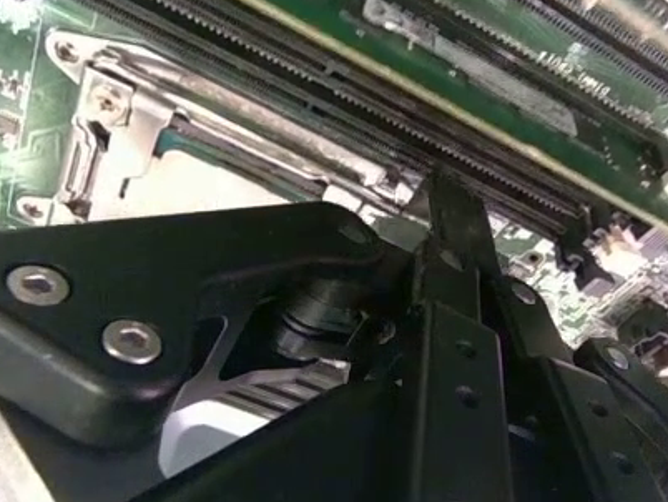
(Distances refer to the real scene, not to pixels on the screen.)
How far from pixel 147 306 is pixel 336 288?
0.127 ft

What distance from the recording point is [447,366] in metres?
0.084

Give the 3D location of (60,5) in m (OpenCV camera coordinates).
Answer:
(-0.060, -0.054, 0.150)

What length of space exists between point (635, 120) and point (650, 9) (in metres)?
0.092

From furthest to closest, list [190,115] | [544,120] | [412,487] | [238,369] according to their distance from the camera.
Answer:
[190,115], [544,120], [238,369], [412,487]

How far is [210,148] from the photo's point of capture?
164mm

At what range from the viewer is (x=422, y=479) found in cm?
6.5

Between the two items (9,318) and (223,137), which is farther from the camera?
(223,137)

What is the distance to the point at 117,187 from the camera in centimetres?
17.4

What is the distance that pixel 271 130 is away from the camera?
0.163 metres

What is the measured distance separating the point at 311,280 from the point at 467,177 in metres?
0.066

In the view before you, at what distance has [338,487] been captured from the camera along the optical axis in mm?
71

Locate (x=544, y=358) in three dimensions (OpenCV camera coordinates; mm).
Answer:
(32, 16, 98)

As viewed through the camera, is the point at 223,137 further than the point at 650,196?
Yes

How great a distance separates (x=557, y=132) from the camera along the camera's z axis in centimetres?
12.4

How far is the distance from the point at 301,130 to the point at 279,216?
57 mm

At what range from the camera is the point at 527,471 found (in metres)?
0.084

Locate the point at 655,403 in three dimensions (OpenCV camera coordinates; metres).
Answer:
(0.053, 0.025, 0.104)

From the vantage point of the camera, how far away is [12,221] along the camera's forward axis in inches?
7.89

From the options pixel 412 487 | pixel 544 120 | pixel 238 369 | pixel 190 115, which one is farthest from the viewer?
pixel 190 115

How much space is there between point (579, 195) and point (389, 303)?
67mm

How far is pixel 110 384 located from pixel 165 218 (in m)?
0.033

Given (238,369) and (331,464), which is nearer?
(331,464)
